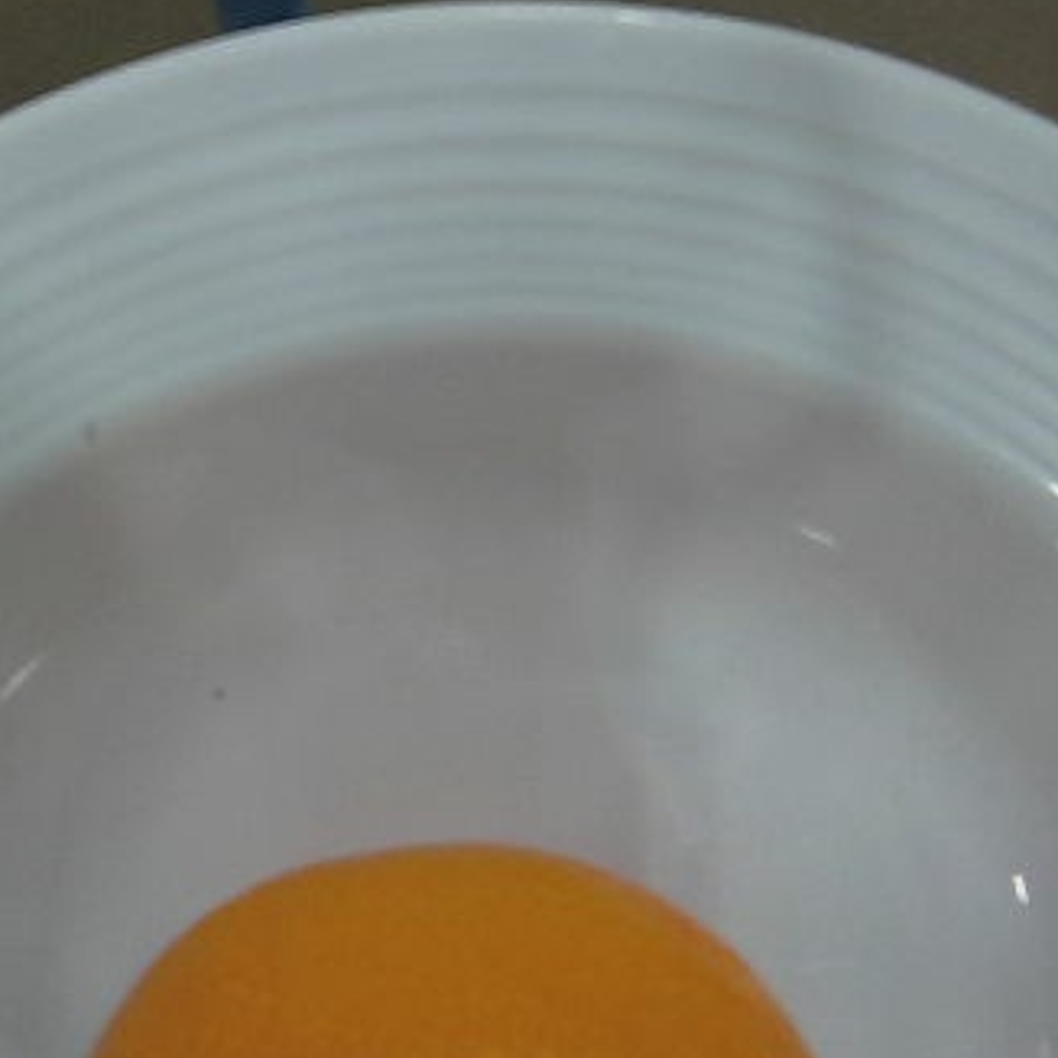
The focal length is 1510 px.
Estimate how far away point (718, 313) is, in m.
0.139
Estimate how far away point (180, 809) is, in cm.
16.4
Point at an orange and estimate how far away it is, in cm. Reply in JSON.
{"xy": [417, 984], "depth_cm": 13.6}
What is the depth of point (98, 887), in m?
0.164
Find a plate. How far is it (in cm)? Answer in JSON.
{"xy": [683, 449], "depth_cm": 15.0}
